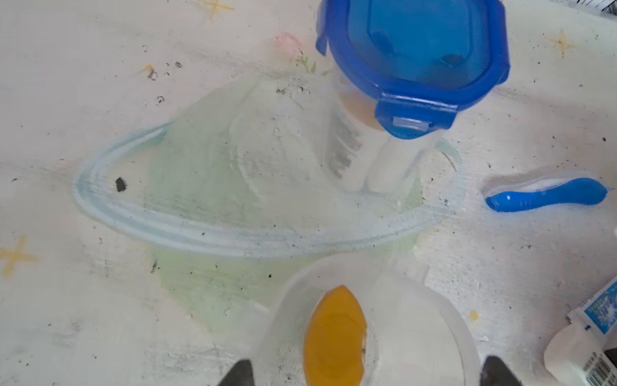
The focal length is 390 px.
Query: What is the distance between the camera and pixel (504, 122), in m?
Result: 0.316 m
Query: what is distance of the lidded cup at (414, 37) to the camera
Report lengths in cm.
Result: 16.0 cm
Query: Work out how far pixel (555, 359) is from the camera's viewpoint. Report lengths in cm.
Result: 25.0 cm
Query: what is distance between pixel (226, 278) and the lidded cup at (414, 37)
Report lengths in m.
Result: 0.187 m
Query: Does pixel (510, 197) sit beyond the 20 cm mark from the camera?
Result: yep
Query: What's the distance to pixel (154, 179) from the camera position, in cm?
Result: 29.0 cm
